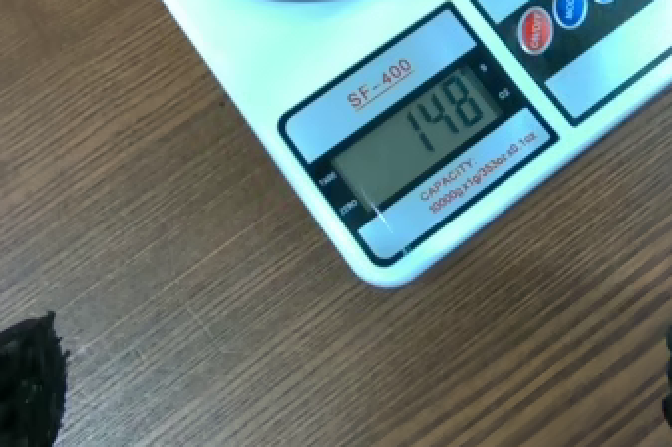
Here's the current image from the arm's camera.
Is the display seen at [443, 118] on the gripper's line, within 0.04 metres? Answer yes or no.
yes
